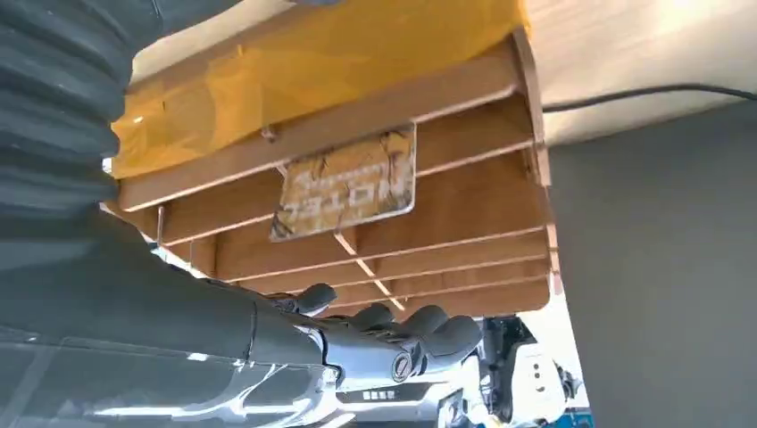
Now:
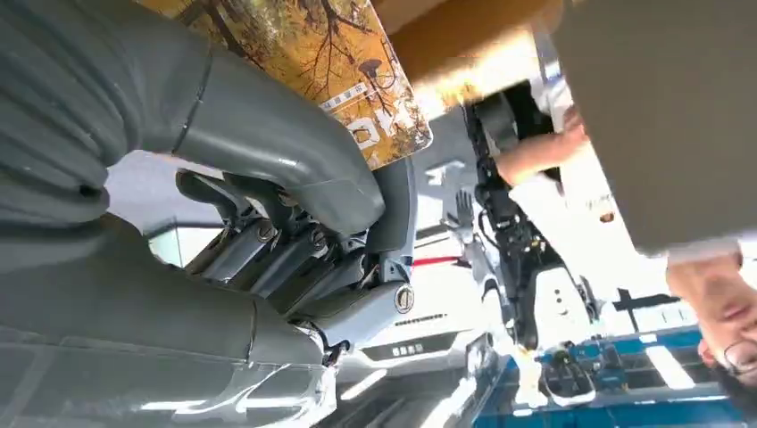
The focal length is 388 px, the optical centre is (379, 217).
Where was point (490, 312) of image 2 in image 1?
[468, 376]
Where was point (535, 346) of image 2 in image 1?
[508, 419]
